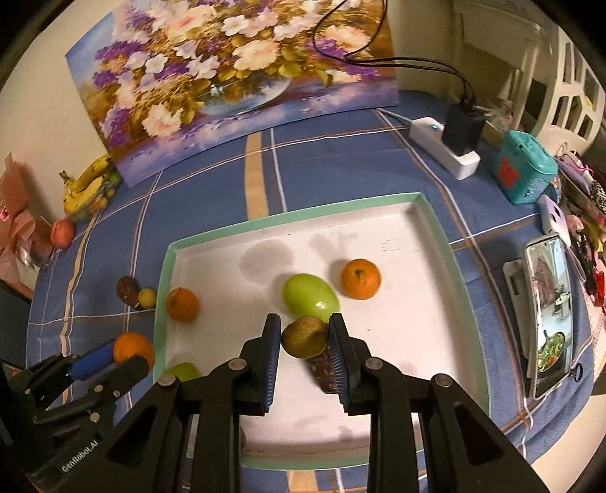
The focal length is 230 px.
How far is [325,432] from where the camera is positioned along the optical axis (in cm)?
15.5

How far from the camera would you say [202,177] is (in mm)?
331

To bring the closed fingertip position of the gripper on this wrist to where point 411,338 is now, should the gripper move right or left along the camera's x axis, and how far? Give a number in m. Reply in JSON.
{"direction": "right", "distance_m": 0.094}

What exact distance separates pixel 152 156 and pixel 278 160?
10.81 inches

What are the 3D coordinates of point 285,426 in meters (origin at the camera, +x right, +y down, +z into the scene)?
(-0.014, 0.143, 0.163)

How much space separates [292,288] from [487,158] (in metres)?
0.370

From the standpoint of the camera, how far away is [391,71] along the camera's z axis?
29.2 centimetres

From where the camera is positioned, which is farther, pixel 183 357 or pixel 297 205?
pixel 297 205

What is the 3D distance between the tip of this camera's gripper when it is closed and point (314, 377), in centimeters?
8.1

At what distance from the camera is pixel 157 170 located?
15.03 inches

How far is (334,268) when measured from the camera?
0.732 ft

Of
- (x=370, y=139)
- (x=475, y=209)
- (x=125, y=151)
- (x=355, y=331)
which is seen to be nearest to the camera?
(x=355, y=331)

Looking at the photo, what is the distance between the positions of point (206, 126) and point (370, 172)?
297 millimetres

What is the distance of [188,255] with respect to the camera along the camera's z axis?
26.0cm

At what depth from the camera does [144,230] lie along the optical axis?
1.006ft

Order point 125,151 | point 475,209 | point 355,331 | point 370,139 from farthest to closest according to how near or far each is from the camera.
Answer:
point 125,151
point 370,139
point 475,209
point 355,331

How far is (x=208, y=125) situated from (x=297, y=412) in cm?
44.1

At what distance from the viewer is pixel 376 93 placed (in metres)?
0.328

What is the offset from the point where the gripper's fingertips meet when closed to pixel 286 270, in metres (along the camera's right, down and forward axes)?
(-0.016, -0.027, 0.102)

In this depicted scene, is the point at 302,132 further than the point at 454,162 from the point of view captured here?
Yes

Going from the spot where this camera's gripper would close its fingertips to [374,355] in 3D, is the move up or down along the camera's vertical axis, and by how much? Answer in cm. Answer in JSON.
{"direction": "down", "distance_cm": 4.4}

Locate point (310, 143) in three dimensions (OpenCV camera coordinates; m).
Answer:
(0.013, -0.176, 0.320)

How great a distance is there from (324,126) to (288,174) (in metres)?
0.133

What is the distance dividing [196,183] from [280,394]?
319mm

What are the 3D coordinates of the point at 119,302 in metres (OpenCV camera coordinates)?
(-0.264, 0.061, 0.256)

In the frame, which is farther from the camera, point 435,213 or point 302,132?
point 302,132

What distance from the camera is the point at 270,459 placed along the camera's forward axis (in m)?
0.143
